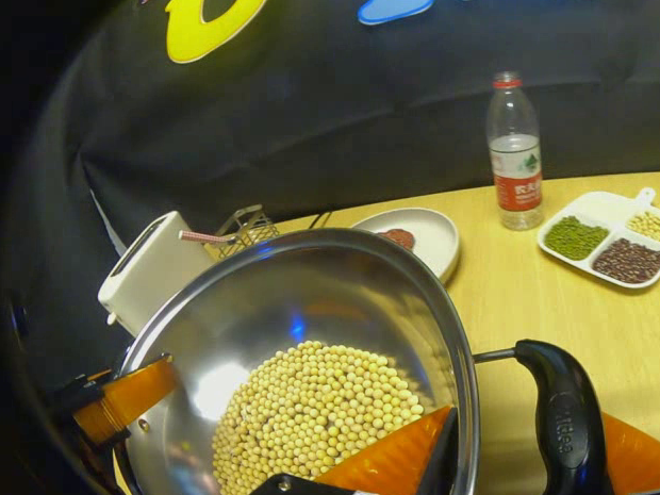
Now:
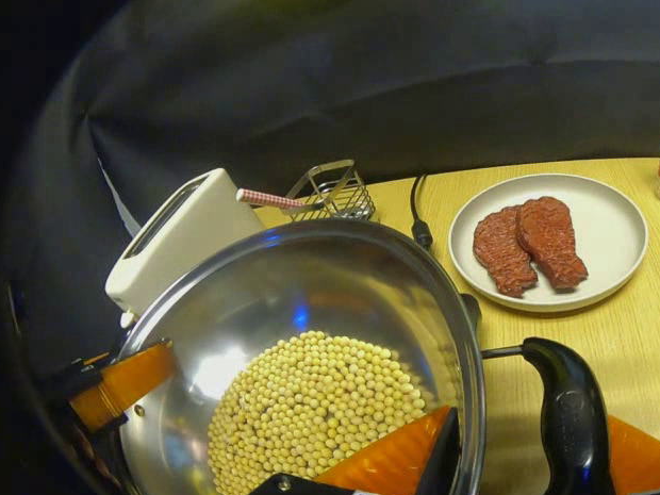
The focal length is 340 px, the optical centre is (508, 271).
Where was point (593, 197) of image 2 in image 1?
[435, 227]
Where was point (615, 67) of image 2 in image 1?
[467, 103]
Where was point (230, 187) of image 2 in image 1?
[182, 225]
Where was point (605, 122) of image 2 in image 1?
[468, 155]
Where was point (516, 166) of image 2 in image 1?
[401, 200]
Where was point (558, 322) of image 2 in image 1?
hidden
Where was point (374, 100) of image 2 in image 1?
[284, 151]
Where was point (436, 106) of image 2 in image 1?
[328, 154]
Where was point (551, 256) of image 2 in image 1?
hidden
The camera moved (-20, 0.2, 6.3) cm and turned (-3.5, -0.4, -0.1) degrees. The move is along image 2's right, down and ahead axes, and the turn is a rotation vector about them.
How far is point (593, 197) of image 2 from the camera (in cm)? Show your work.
Same point in image 1: (435, 227)
Lens distortion: too large to triangulate
Estimated depth ≈ 39.5 cm
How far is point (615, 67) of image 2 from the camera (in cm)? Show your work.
Same point in image 1: (467, 103)
Lens distortion: too large to triangulate
Estimated depth ≈ 36.2 cm
